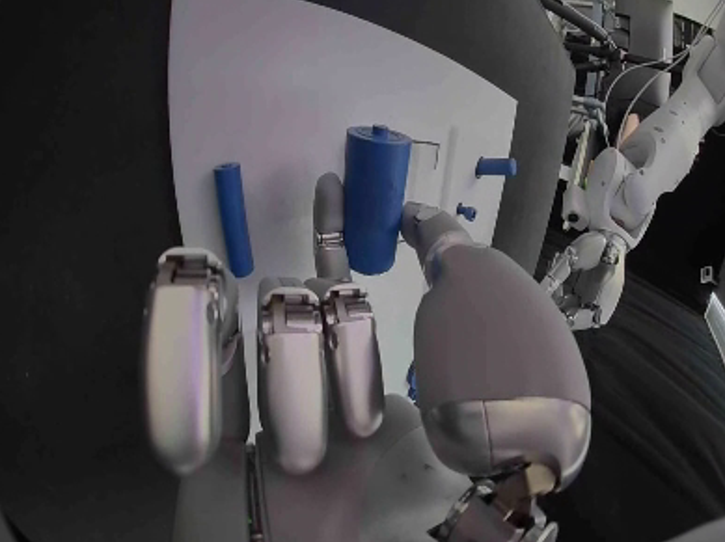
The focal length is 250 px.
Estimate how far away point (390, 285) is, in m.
0.238
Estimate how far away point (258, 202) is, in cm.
13.5
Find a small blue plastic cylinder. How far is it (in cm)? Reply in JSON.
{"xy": [230, 187], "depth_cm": 11.0}
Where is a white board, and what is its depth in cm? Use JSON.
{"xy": [269, 84], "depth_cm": 11.9}
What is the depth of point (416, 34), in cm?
17.2
